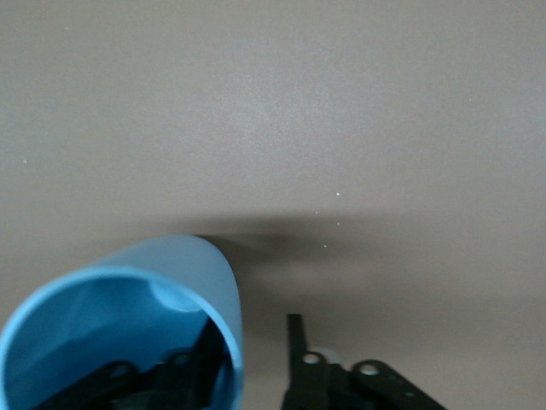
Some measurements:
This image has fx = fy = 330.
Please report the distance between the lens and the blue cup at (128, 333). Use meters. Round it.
0.18
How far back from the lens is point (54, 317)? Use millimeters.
135
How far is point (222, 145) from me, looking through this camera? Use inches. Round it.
7
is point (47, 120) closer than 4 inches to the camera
No.
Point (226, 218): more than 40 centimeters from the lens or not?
No.
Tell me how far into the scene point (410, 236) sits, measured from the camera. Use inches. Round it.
8
